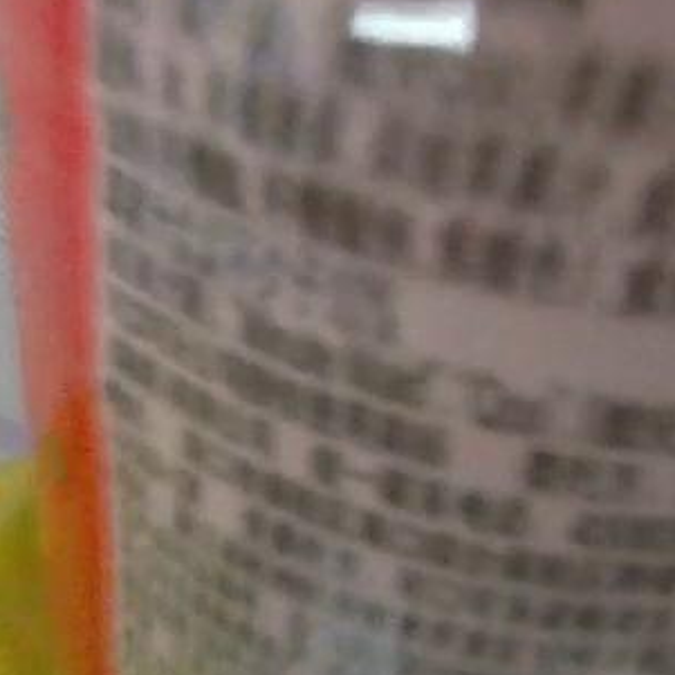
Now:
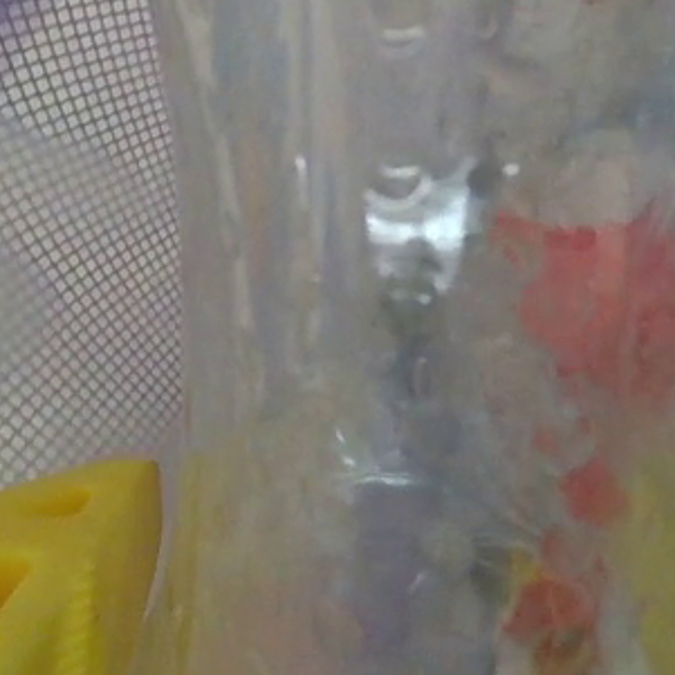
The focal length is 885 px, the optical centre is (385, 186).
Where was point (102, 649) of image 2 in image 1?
on the gripper
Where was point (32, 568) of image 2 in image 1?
on the gripper
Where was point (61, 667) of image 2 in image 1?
on the gripper
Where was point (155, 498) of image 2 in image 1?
on the gripper
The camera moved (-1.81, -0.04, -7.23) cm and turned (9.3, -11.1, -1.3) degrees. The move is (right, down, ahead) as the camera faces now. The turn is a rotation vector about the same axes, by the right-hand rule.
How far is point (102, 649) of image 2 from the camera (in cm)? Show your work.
Same point in image 1: it moves with the camera, so can't triangulate
Depth by eye: about 7.2 cm
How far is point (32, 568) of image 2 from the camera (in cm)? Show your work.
Same point in image 1: it moves with the camera, so can't triangulate
Depth by eye: about 6.8 cm
